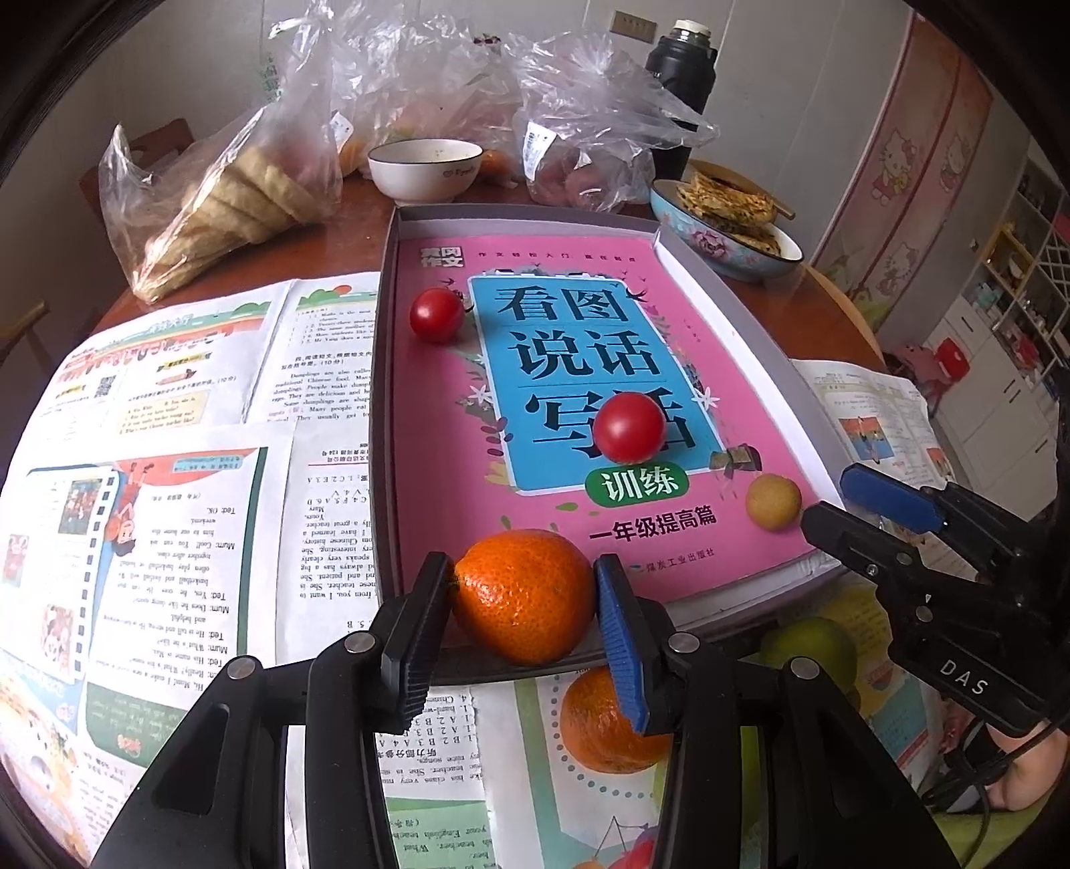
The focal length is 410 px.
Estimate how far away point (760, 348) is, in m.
0.228
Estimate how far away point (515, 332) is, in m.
0.226
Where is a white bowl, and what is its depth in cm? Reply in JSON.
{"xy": [414, 170], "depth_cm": 28.7}
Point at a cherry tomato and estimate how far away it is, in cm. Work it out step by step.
Position in the image: (629, 424)
Edge pixels: (592, 428), (665, 428)
Apparent size = 665 - 592 = 73 px
Physical size: about 3.2 cm
Distance = focal length * physical size / apparent size = 410 * 3.2 / 73 = 18.0 cm
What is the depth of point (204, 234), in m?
0.229
